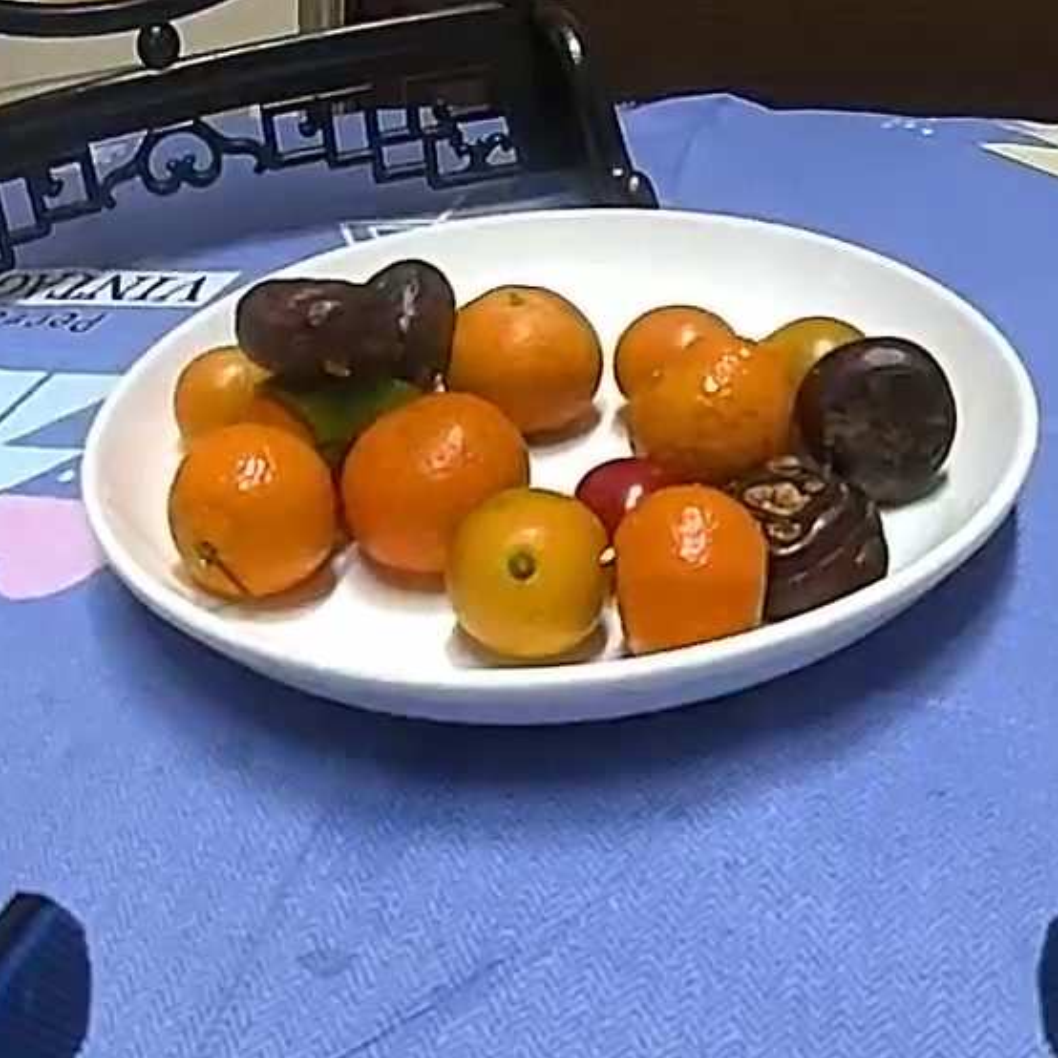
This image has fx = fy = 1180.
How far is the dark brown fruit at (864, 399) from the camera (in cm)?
29.9
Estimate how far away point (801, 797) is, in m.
0.23
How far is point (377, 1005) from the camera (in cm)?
19.9
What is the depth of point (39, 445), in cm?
37.7
